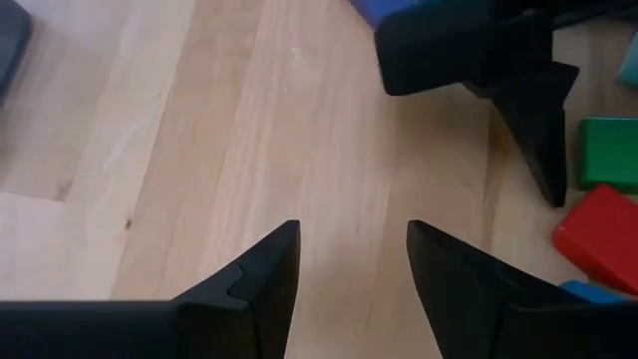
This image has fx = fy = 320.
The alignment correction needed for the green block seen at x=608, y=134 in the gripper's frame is 5 inches to the right and 1 inch up.
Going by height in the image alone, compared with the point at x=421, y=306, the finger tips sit higher.
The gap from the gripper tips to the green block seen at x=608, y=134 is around 5 inches.
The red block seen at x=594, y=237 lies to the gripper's right.
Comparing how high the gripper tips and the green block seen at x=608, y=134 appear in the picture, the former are lower.
